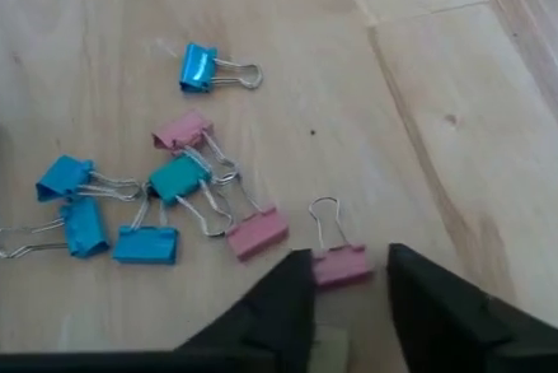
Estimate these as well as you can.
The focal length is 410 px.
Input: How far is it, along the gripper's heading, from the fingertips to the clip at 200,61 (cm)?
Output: Around 3.8 centimeters.
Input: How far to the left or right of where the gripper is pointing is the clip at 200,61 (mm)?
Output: Left 45 millimeters.
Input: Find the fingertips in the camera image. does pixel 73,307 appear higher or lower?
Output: Lower.
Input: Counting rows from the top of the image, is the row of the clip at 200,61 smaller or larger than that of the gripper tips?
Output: Smaller.
